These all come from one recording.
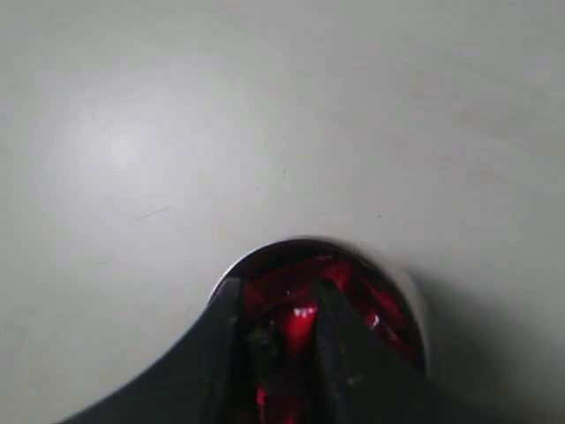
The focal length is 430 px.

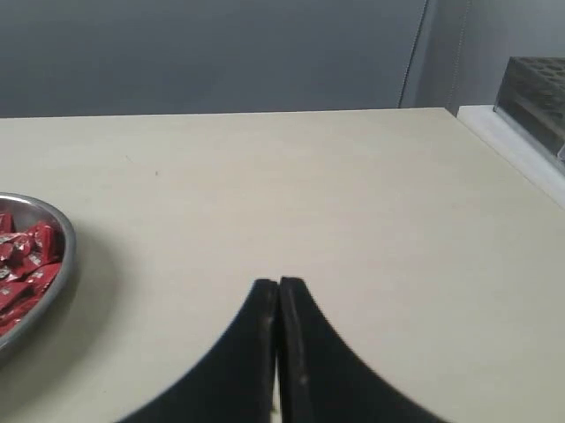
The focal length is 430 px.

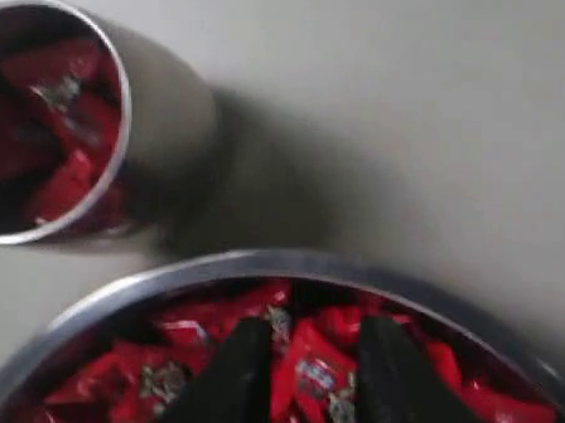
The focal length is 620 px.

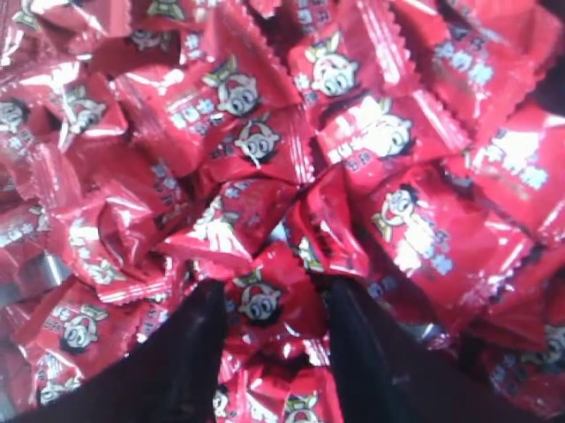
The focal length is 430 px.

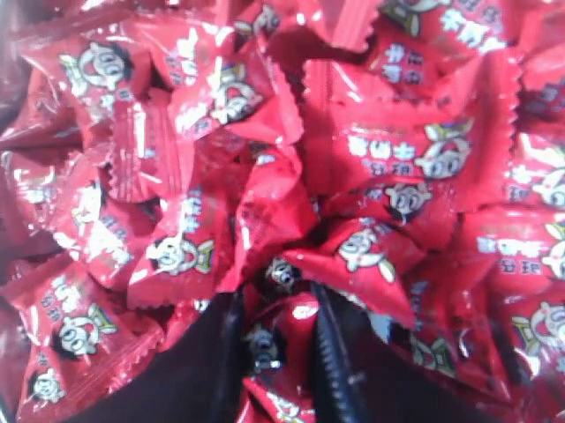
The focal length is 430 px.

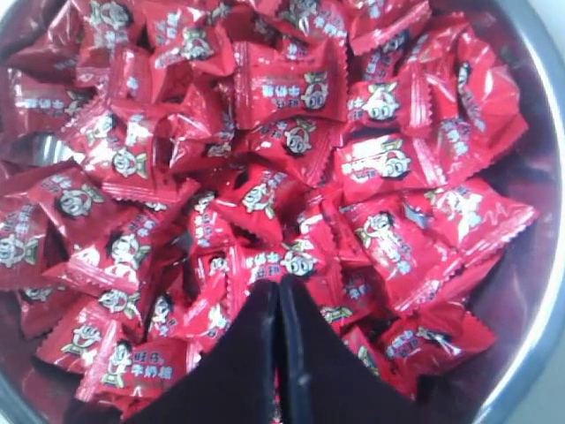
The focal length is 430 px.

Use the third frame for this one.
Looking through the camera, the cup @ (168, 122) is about 170 millimeters away.
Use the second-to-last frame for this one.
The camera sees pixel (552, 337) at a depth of 106 millimeters.
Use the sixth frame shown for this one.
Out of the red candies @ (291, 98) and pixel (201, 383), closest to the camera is pixel (201, 383).
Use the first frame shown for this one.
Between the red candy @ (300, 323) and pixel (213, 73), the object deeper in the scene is pixel (213, 73).
